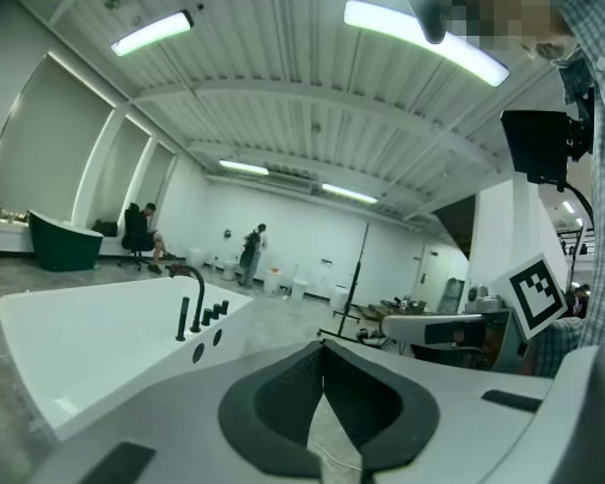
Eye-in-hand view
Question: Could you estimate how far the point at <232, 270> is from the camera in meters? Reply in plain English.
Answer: 4.34 meters.

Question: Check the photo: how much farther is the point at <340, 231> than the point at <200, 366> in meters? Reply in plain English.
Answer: Around 4.02 meters deeper.

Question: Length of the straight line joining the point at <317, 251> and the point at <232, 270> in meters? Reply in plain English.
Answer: Looks like 2.23 meters.

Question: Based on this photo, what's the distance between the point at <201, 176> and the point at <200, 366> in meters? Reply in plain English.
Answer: Best guess: 5.23 meters.

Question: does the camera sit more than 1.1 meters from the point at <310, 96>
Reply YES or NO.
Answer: YES

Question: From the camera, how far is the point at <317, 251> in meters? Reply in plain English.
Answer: About 4.78 meters.

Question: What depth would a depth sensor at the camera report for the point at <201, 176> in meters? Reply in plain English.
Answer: The point at <201, 176> sits about 4.71 meters away.

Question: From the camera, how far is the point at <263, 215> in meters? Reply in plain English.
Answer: Around 4.93 meters.

